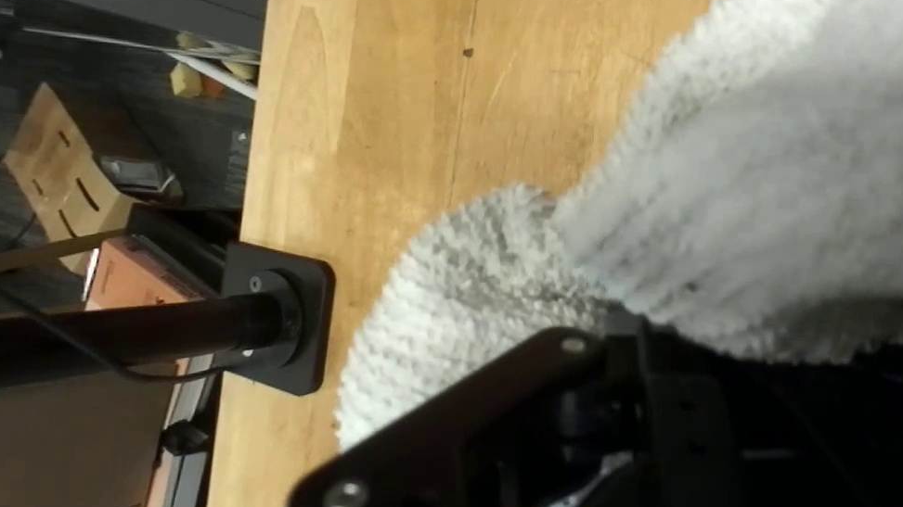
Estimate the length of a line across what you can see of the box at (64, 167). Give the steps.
Physical span ≈ 35.5 cm
Endpoints: (22, 192), (135, 127)
Apparent span = √((135 - 22)² + (192 - 127)²) = 130 px
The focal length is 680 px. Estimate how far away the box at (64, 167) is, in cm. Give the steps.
Distance from the camera = focal length × physical span / apparent span = 680 × 35.5 / 130 = 185.7 cm
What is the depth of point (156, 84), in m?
1.98
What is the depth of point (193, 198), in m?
1.90
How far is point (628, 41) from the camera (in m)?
0.31
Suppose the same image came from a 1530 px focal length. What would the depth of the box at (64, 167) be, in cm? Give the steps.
Distance from the camera = focal length × physical span / apparent span = 1530 × 35.5 / 130 = 417.8 cm
